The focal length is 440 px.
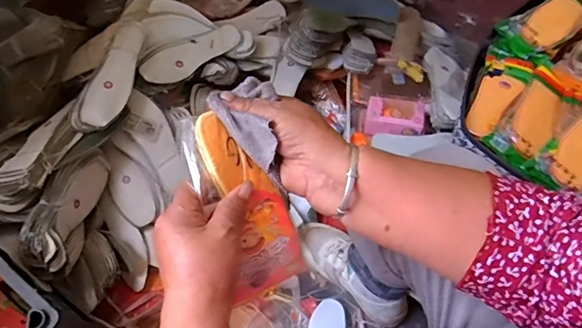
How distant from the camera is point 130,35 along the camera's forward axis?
843 millimetres

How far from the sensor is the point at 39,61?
843 millimetres

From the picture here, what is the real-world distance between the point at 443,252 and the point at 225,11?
84.2cm

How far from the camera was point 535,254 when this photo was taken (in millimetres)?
331

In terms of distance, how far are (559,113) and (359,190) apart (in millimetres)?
470

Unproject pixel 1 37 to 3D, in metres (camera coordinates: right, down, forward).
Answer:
(-0.571, -0.249, 0.874)

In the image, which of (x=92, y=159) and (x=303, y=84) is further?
(x=303, y=84)

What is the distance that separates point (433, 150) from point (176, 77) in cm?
51.8

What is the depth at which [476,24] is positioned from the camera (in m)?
1.074

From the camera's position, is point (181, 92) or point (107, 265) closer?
point (107, 265)

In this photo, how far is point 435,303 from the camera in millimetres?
454

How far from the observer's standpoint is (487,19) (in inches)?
41.54

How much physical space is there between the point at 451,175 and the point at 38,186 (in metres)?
0.604

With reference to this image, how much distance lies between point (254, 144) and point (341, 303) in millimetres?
543

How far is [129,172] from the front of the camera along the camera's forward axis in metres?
0.834

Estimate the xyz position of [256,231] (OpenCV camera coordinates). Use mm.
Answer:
(-28, 56, 365)

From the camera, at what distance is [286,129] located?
356 millimetres

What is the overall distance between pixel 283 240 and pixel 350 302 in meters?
0.497

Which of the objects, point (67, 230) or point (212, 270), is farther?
point (67, 230)

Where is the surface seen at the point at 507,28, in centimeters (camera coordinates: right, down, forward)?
(35.1, -21.9, 71.9)

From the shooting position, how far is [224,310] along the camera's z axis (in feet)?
0.998

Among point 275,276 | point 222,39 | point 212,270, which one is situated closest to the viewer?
point 212,270

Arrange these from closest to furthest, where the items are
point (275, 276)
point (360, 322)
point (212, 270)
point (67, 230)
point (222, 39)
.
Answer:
1. point (212, 270)
2. point (275, 276)
3. point (67, 230)
4. point (360, 322)
5. point (222, 39)
